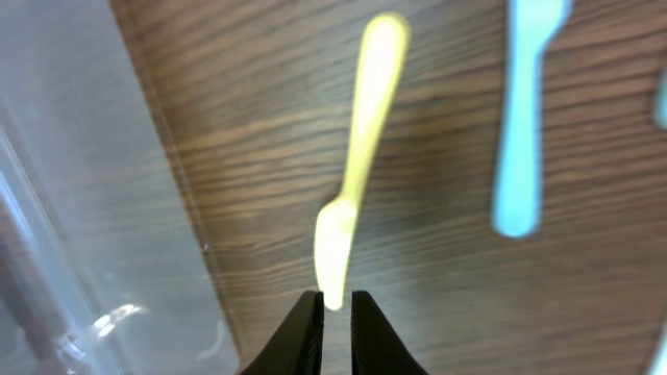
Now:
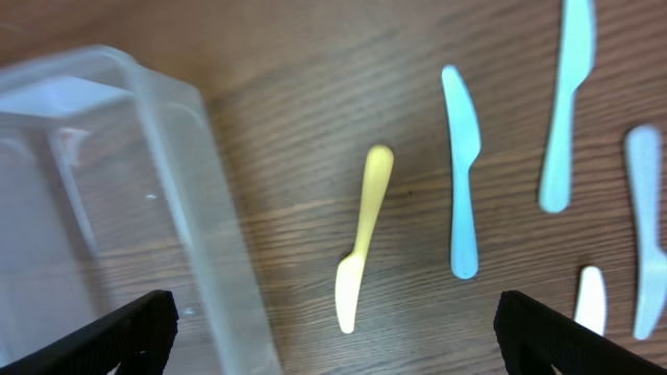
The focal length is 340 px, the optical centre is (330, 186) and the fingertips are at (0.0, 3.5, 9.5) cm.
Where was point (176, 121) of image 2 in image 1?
out of view
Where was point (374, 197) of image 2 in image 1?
[374, 106]
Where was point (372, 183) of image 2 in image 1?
[371, 82]
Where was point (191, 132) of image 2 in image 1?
out of view
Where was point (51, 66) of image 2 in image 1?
out of view
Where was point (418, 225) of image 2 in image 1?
[444, 153]
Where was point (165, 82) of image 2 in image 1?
out of view
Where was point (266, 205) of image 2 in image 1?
[206, 124]
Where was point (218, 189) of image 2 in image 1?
[132, 99]
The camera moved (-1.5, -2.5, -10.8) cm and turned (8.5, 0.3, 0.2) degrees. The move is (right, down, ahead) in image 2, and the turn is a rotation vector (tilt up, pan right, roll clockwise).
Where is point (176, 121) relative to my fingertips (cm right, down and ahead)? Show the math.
Match in image 1: out of view, so can't triangulate
Estimated depth ≈ 24.0 cm
Right of the camera = (x − centre x) × depth ÷ focal length = (176 − 330) × 24.0 ÷ 340 = -10.9 cm
Down from the camera = (y − centre y) × depth ÷ focal length = (121 − 186) × 24.0 ÷ 340 = -4.6 cm
From the fingertips = (right, down, depth) − fingertips = (-10.9, -4.6, 24.0) − (0.0, 3.5, 9.5) = (-10.9, -8.1, 14.5) cm
Between the fingers? no
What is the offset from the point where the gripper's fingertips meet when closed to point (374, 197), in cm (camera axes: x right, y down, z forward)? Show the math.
Match in image 1: (374, 106)
Lens distortion: small
Corrected for the turn = (374, 106) rotated by (-8.5, -0.3, -0.2) degrees = (371, 158)
Parallax in y = 158 − 197 = -39 px
Pixels from centre = 158 − 186 = -28 px
Depth = (focal length × move down − pixels from centre × move ahead) ÷ parallax = (340 × (-2.5) − (-28) × (-10.8)) ÷ (-39) = (-850 − 302.4) ÷ (-39) = -1152.4 ÷ (-39) = 29.5 cm
Right of the camera = (x − centre x) × depth ÷ focal length = (374 − 330) × 29.5 ÷ 340 = 3.8 cm
Down from the camera = (y − centre y) × depth ÷ focal length = (197 − 186) × 29.5 ÷ 340 = 1.0 cm
From the fingertips = (right, down, depth) − fingertips = (3.8, 1.0, 29.5) − (0.0, 3.5, 9.5) = (3.8, -2.5, 20.0) cm
Between the fingers? no
